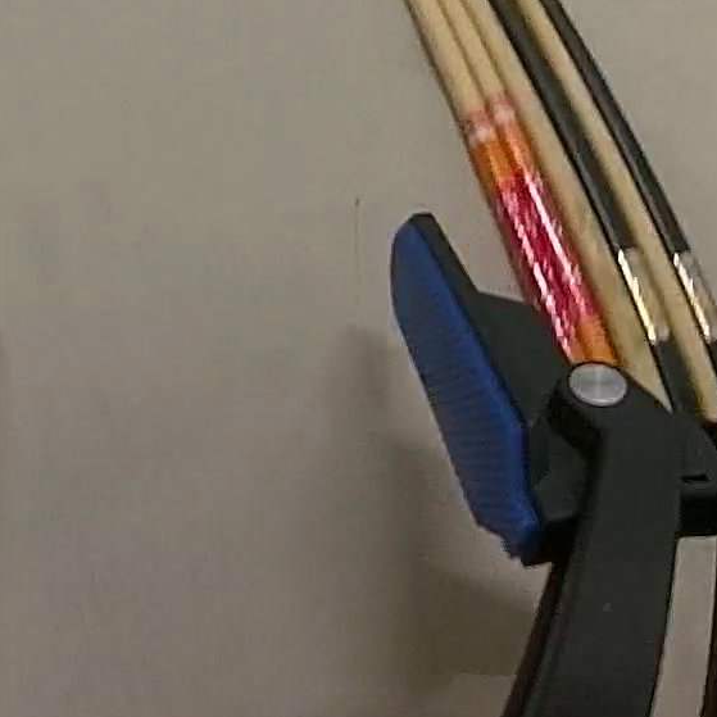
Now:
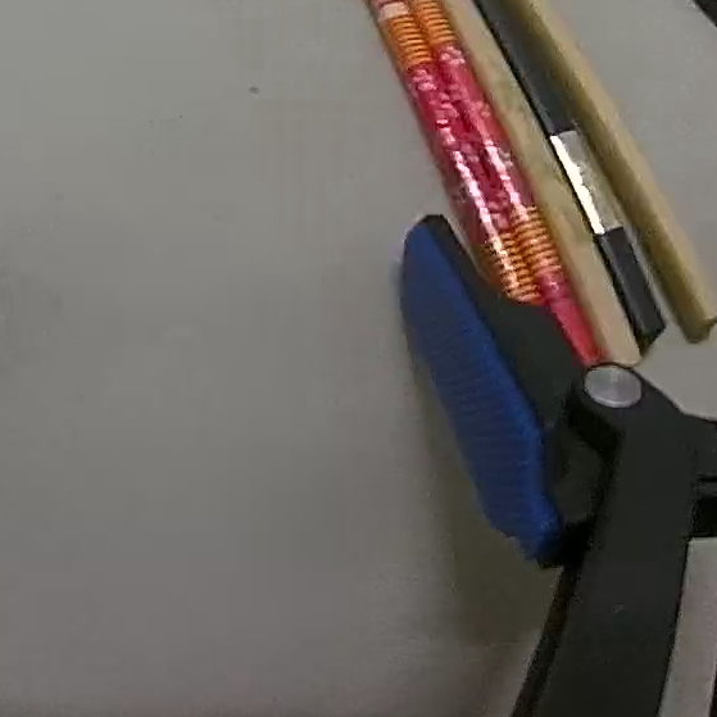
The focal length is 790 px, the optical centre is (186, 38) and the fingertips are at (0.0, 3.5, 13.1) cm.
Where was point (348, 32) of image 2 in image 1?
[431, 144]
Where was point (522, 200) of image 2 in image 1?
[593, 310]
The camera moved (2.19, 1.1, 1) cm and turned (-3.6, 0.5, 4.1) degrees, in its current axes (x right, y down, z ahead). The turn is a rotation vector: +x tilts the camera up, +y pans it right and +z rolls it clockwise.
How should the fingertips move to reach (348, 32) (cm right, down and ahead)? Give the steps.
Same point in image 1: (431, 144)
Lens distortion: too large to triangulate
Estimated depth ≈ 14.9 cm
Right of the camera = (x − centre x) × depth ÷ focal length = (348 − 186) × 14.9 ÷ 790 = 3.1 cm
Down from the camera = (y − centre y) × depth ÷ focal length = (32 − 38) × 14.9 ÷ 790 = -0.1 cm
From the fingertips = (right, down, depth) − fingertips = (3.1, -0.1, 14.9) − (0.0, 3.5, 13.1) = (3.1, -3.6, 1.8) cm
Is that point where the fingertips would close? no
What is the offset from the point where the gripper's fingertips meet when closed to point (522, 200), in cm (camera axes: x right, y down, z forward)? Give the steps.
Same point in image 1: (593, 310)
Lens distortion: too large to triangulate
Estimated depth ≈ 12.2 cm
Right of the camera ≈ 5.6 cm
Down from the camera ≈ 2.7 cm
From the fingertips = (right, down, depth) − fingertips = (5.6, 2.7, 12.2) − (0.0, 3.5, 13.1) = (5.6, -0.8, -0.9) cm
Is that point where the fingertips would close? no
